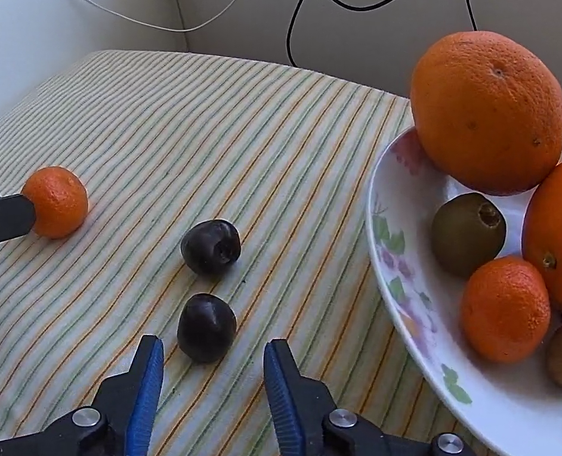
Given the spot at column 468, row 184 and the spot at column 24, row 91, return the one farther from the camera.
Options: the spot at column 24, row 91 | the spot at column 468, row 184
the spot at column 24, row 91
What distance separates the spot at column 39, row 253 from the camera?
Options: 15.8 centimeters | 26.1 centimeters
15.8 centimeters
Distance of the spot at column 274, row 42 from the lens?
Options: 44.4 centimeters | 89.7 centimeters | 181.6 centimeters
44.4 centimeters
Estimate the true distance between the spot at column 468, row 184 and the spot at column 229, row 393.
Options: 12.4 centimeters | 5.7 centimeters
12.4 centimeters
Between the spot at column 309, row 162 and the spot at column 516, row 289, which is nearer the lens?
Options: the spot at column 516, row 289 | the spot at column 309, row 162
the spot at column 516, row 289
